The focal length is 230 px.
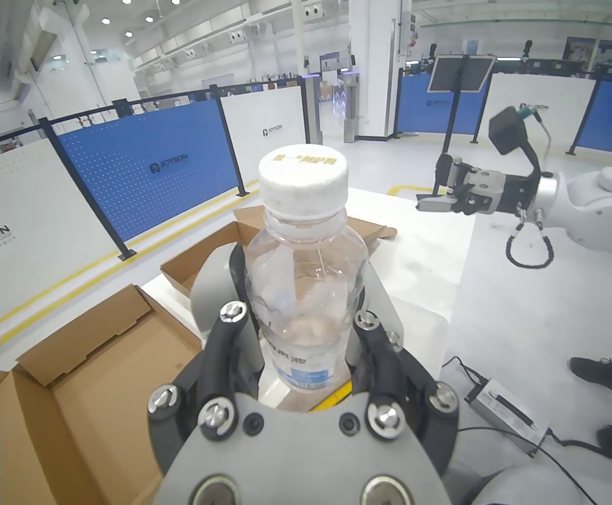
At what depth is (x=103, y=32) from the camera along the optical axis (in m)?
2.651

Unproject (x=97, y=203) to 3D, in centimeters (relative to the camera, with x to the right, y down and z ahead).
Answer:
(-166.9, -48.4, 179.0)

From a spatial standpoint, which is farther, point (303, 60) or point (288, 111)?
point (303, 60)

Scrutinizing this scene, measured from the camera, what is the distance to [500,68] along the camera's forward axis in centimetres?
340.9

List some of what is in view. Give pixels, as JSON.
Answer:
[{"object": "clear bottle", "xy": [301, 215]}]

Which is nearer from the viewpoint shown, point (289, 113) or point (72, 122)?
point (72, 122)

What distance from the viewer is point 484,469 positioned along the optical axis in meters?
0.718

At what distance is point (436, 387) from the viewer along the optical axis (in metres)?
0.072

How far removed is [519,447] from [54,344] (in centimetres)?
139.2

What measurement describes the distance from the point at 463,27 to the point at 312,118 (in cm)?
320.7

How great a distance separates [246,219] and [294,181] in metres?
0.551

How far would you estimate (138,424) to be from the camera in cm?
30.5

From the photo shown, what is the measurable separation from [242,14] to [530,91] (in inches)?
188.78

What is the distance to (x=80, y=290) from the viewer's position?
1.718m

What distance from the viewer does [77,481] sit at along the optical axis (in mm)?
229

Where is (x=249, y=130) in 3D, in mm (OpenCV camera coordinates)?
(-618, -1572, 2676)

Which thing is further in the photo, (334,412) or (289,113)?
(289,113)

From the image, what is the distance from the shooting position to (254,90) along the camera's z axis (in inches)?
104.99
